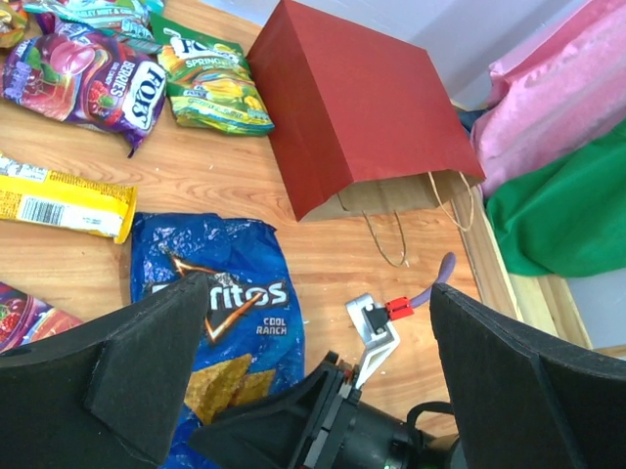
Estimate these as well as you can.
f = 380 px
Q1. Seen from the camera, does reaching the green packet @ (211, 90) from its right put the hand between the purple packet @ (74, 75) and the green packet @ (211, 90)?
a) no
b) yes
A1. a)

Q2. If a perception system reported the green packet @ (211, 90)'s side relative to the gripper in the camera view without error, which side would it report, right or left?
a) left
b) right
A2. a)

